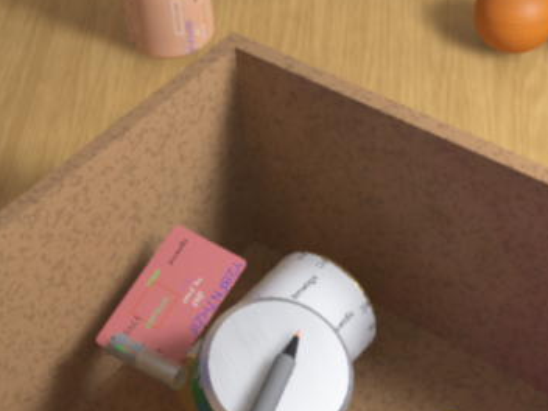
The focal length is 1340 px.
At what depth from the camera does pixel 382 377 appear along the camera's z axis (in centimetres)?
82.9

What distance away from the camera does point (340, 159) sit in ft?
2.648

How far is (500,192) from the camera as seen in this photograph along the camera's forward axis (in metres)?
0.731

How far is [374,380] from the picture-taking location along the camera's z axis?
0.828 metres

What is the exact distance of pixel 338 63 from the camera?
1068mm

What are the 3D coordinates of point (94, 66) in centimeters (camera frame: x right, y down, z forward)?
(-14.7, -11.4, 108.7)

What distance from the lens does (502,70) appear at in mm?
1047

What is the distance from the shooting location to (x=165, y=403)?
82.6cm

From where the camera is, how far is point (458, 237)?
2.552 ft

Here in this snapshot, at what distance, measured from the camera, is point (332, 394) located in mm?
716
